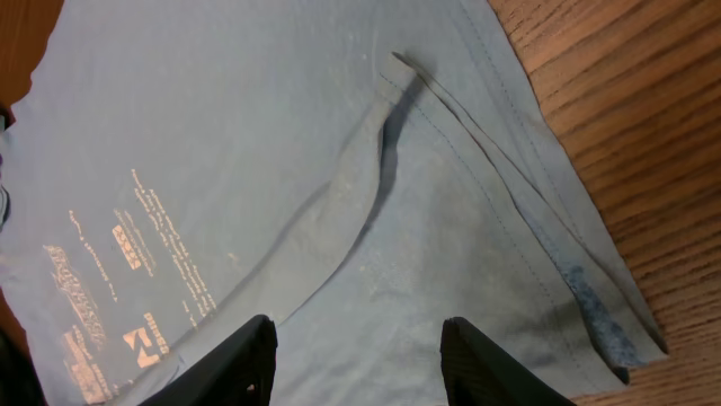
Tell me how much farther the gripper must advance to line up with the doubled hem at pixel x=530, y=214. Roughly 6.5 cm.
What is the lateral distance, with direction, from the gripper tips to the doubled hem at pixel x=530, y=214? Right by 7.2 cm.
